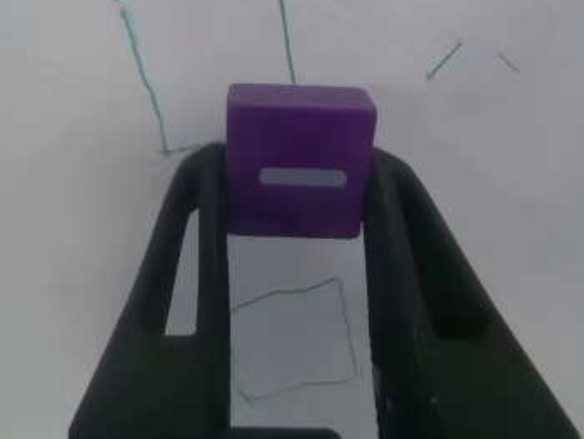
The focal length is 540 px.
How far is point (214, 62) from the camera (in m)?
0.159
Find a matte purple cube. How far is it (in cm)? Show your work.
Location: (299, 126)
Edge pixels: (297, 235), (302, 85)
Span in the image = √((302 − 297)² + (235 − 85)²) = 150 px
True span ≈ 3.2 cm
Depth = focal length × true span ÷ span in the image = 540 × 3.2 ÷ 150 = 11.5 cm
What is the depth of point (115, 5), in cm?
15.1
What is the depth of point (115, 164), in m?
0.173
